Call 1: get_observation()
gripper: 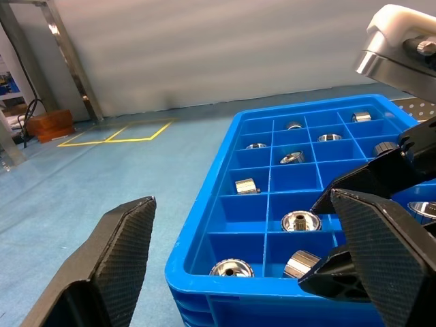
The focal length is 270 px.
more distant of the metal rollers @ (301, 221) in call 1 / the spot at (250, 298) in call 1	The metal rollers @ (301, 221) in call 1.
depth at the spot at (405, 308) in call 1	6.5 centimeters.
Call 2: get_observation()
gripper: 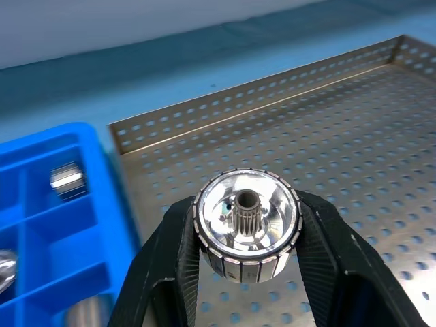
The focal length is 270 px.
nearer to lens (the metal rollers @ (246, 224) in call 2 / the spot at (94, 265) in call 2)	The metal rollers @ (246, 224) in call 2.
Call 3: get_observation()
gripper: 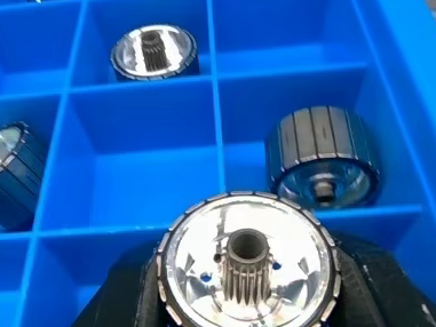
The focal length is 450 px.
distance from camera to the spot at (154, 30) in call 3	17.8 centimeters.
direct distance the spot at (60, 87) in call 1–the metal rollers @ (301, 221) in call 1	92.1 centimeters.
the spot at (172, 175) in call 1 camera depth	42.7 centimeters.
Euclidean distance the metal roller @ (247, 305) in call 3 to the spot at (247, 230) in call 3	1.4 centimeters.
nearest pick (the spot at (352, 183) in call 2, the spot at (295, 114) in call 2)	The spot at (352, 183) in call 2.
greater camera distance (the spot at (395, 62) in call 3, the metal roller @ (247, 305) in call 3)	The spot at (395, 62) in call 3.
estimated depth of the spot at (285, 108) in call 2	32.6 centimeters.
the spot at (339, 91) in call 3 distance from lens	15.4 centimeters.
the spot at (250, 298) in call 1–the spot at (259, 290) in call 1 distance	0.7 centimeters.
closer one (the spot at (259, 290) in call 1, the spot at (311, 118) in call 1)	The spot at (259, 290) in call 1.
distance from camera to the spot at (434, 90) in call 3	11.8 centimeters.
